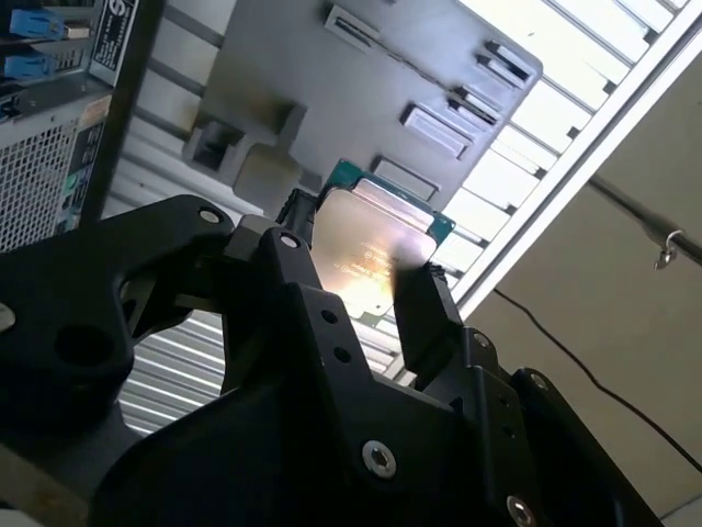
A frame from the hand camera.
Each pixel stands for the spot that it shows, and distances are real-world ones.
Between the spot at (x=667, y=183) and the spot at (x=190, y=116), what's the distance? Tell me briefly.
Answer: 137.5 centimetres or so.
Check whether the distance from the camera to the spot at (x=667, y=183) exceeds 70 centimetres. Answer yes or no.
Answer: yes
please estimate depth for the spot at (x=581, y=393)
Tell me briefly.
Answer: Roughly 162.9 centimetres.
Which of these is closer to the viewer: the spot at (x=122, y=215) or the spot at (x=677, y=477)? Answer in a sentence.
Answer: The closer one is the spot at (x=122, y=215).
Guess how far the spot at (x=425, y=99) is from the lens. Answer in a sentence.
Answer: It's about 33.5 centimetres away.
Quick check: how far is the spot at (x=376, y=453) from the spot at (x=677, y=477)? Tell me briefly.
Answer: Best guess: 262.3 centimetres.
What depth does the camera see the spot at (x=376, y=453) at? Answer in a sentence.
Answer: That's 6.4 centimetres.
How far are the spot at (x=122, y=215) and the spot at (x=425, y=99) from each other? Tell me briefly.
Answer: approx 29.1 centimetres
